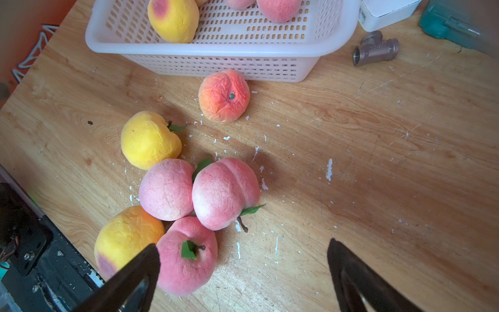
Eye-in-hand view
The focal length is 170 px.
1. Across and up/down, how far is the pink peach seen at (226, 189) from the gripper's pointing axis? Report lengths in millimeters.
20 millimeters to the left and 25 millimeters down
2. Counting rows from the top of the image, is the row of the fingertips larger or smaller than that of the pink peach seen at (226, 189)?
larger
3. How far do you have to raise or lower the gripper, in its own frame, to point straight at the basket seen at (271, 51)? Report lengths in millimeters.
94 millimeters up
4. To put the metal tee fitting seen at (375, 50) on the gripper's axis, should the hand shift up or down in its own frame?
up
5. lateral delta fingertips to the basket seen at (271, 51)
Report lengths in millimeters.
25 millimeters to the right
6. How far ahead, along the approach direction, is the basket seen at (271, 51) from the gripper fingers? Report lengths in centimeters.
approx. 13.2 centimeters
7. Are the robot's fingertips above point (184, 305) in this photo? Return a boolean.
true
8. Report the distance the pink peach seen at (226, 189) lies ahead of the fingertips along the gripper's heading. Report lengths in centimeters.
approx. 8.4 centimeters
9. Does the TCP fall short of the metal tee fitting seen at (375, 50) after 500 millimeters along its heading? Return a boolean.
false
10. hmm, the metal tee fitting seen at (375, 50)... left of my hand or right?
right
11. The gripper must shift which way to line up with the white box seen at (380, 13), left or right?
right
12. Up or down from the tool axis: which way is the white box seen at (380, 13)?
up
